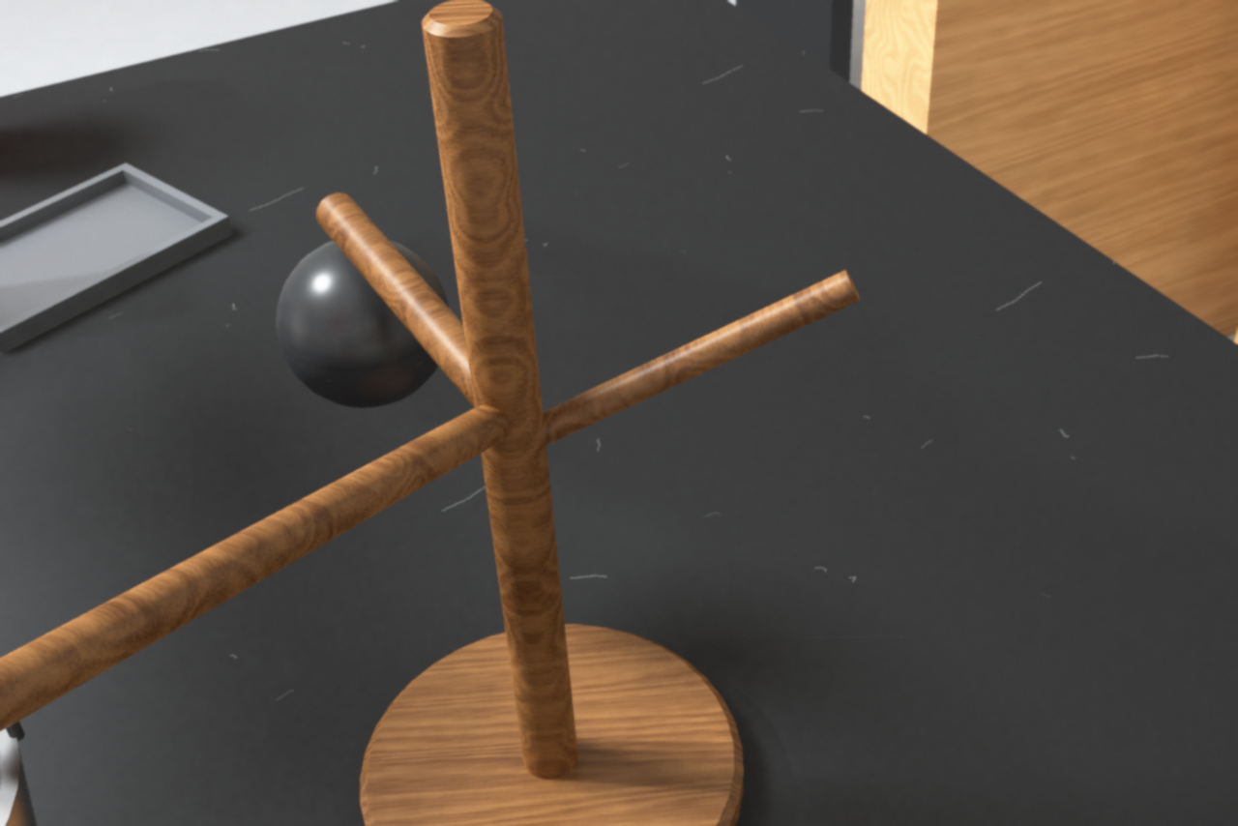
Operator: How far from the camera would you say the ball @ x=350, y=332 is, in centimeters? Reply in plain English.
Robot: The image puts the ball @ x=350, y=332 at a depth of 47.8 cm.
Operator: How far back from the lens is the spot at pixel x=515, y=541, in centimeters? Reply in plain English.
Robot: The camera is separated from the spot at pixel x=515, y=541 by 44.1 cm.
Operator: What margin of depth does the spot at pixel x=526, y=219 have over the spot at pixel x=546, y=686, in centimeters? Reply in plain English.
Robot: The spot at pixel x=526, y=219 sits deeper in the scene than the spot at pixel x=546, y=686, by 34.0 cm.
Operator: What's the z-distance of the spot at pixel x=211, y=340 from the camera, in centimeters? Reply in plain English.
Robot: In this image, the depth of the spot at pixel x=211, y=340 is roughly 74.5 cm.
